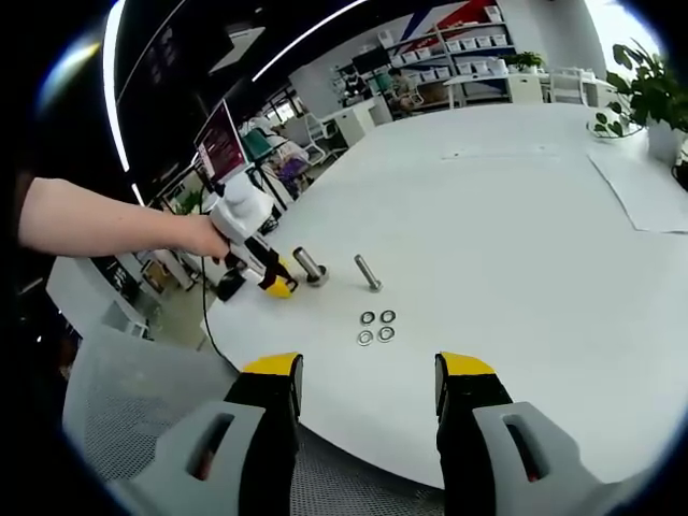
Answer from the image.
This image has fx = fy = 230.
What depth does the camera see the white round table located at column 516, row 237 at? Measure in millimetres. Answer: 246 mm
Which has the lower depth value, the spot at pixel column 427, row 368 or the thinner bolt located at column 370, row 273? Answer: The spot at pixel column 427, row 368
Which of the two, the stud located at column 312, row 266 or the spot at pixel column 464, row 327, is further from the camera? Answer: The stud located at column 312, row 266
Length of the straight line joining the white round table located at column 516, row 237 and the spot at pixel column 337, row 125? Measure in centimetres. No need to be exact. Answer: 367 cm
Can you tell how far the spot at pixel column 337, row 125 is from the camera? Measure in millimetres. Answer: 3206 mm
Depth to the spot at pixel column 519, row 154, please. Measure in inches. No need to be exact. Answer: 14 in
